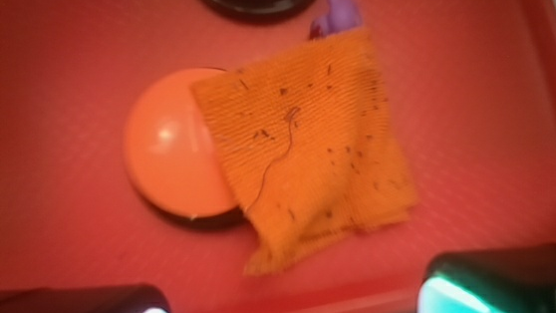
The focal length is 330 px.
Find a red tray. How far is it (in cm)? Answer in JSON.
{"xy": [80, 42], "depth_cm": 18.9}
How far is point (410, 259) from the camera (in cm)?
19.1
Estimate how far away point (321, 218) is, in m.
0.16
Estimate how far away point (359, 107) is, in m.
0.16
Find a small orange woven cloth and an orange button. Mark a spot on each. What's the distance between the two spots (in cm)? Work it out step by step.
Small orange woven cloth: at (308, 147), depth ≈ 15.1 cm
Orange button: at (169, 154), depth ≈ 15.2 cm
Difference in the image plane ≈ 6.4 cm
Depth difference = 15.2 - 15.1 = 0.1 cm
Total distance = √(difference in the image plane² + depth difference²) = √(6.4² + 0.1²) = 6.4 cm
